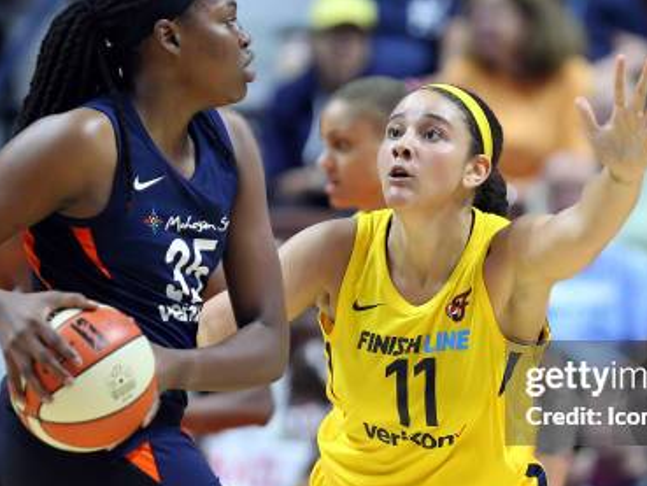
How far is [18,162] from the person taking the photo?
7.68 meters

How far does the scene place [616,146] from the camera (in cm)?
866

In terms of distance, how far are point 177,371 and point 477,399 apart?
1613 millimetres

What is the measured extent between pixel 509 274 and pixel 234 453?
6357 millimetres

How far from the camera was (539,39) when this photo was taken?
17.1m

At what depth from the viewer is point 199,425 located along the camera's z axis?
9974mm

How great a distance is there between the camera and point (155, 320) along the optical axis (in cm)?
805

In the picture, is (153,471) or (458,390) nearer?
(153,471)

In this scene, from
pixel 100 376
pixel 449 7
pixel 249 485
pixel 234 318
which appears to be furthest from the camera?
pixel 449 7

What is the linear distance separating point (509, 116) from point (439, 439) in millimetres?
7911

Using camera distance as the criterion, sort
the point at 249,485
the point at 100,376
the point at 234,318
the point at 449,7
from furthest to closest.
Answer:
the point at 449,7 > the point at 249,485 > the point at 234,318 > the point at 100,376

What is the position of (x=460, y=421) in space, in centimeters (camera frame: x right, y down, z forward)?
(31, 40, 927)

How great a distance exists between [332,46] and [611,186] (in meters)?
9.53

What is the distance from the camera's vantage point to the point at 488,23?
17.0 meters

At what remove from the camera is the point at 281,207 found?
684 inches

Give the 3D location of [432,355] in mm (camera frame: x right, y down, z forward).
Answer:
(245, 253, 9253)

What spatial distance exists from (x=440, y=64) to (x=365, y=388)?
9.72m

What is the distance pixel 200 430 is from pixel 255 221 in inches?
73.5

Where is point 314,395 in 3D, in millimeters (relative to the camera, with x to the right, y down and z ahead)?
(-31, 541, 14547)

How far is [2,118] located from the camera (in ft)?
67.1

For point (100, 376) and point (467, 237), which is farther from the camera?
point (467, 237)

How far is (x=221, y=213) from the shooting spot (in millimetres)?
8225

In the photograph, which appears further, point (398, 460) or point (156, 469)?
point (398, 460)
